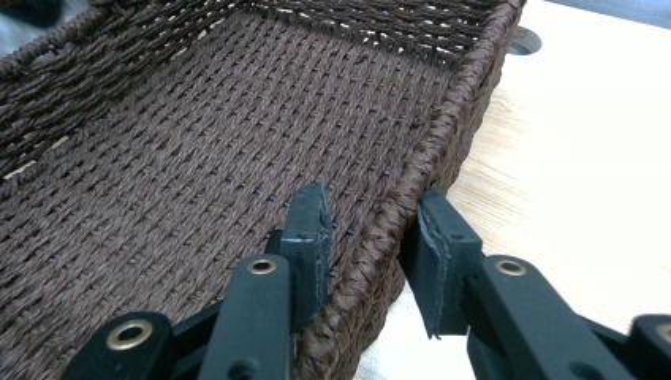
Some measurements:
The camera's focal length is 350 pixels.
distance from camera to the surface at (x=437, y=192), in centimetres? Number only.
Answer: 9.7
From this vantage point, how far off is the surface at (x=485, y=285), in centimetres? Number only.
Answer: 6.6
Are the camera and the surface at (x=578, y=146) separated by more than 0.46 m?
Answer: Nope.
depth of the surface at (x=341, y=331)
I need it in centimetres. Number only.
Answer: 7.5
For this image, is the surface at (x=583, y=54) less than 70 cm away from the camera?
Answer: Yep.
